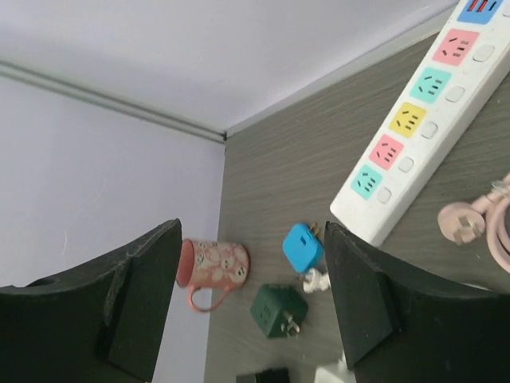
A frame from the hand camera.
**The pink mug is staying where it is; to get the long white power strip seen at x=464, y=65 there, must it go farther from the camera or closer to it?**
farther

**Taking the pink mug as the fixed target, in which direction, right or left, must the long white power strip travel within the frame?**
left

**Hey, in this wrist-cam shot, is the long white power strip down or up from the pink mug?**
up

